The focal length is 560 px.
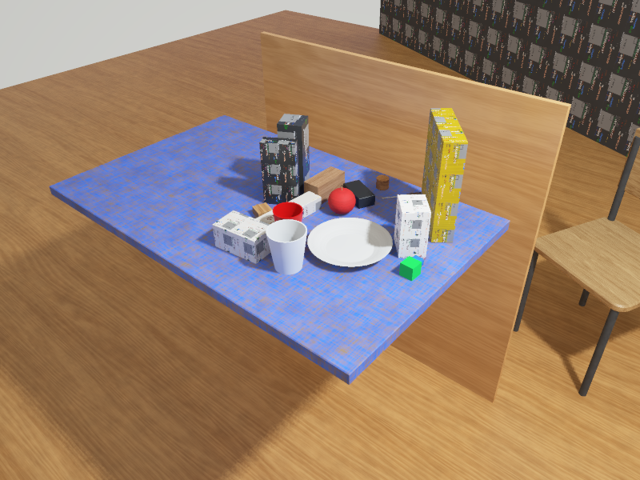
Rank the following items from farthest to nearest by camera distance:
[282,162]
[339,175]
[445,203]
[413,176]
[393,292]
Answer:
[413,176], [339,175], [282,162], [445,203], [393,292]

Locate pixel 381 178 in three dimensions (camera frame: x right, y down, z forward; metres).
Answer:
(0.170, -0.170, 1.559)

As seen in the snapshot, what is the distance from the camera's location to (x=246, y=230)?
1.299m

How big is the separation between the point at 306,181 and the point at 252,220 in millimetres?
235

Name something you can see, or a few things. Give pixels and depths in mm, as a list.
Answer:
- cylinder (382,182): 1553 mm
- cup (287,251): 1216 mm
- box (412,225): 1258 mm

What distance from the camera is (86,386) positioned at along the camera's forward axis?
2185 millimetres

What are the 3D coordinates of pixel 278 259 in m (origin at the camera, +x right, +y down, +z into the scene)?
(-0.091, 0.043, 1.239)

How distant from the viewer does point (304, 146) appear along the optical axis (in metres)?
1.484

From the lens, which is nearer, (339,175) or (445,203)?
(445,203)

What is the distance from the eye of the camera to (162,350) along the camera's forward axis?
233.3cm

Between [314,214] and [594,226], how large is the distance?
1.344 meters

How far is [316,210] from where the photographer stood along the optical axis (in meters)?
1.481

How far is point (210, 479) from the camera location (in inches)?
73.05

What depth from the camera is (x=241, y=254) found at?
1.314m

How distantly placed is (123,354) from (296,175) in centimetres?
131.1

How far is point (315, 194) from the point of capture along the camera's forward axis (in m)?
1.487

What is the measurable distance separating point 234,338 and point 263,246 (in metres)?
1.185

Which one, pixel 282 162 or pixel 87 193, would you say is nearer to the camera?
pixel 282 162
